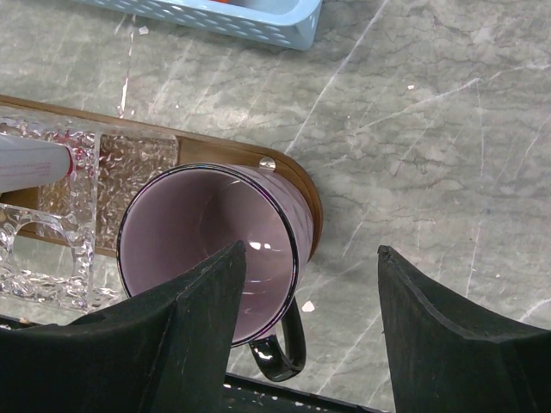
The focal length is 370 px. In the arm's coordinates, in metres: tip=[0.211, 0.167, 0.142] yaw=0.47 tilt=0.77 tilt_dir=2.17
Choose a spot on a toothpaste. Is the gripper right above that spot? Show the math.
Toothpaste: pixel (1, 163)
Spot straight below the gripper: (339, 209)
Gap right in the image ≈ -0.163 m
Gap up in the image ≈ 0.036 m
Image right, in the arm's axes = (cos(yaw), sin(yaw)) = (cos(0.47), sin(0.47)) = (0.892, 0.453)
Image up, in the arm's axes = (-sin(yaw), cos(yaw)) = (-0.453, 0.892)
Move = gap right · image right + gap up · image up = -0.163 · (0.892, 0.453) + 0.036 · (-0.453, 0.892) = (-0.162, -0.042) m
New position = tip + move = (0.211, 0.167) + (-0.162, -0.042) = (0.049, 0.125) m
Length of the move = √((-0.162)² + (-0.042)²) = 0.167 m
Lined up (within 0.02 m)? 0.167 ≥ 0.02, so no
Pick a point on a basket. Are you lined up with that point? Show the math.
Basket: pixel (275, 21)
Spot straight below the gripper: (339, 209)
Gap right in the image ≈ -0.025 m
Gap up in the image ≈ 0.106 m
Image right, in the arm's axes = (cos(yaw), sin(yaw)) = (cos(0.47), sin(0.47)) = (0.892, 0.453)
Image up, in the arm's axes = (-sin(yaw), cos(yaw)) = (-0.453, 0.892)
Move = gap right · image right + gap up · image up = -0.025 · (0.892, 0.453) + 0.106 · (-0.453, 0.892) = (-0.070, 0.083) m
New position = tip + move = (0.211, 0.167) + (-0.070, 0.083) = (0.141, 0.250) m
Length of the move = √((-0.070)² + 0.083²) = 0.109 m
Lined up (within 0.02 m)? 0.109 ≥ 0.02, so no
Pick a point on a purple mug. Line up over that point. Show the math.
Purple mug: pixel (208, 206)
Spot straight below the gripper: (339, 209)
Gap right in the image ≈ -0.078 m
Gap up in the image ≈ 0.008 m
Image right, in the arm's axes = (cos(yaw), sin(yaw)) = (cos(0.47), sin(0.47)) = (0.892, 0.453)
Image up, in the arm's axes = (-sin(yaw), cos(yaw)) = (-0.453, 0.892)
Move = gap right · image right + gap up · image up = -0.078 · (0.892, 0.453) + 0.008 · (-0.453, 0.892) = (-0.073, -0.028) m
New position = tip + move = (0.211, 0.167) + (-0.073, -0.028) = (0.138, 0.139) m
Length of the move = √((-0.073)² + (-0.028)²) = 0.078 m
Lined up already (within 0.02 m)? 0.078 ≥ 0.02, so no
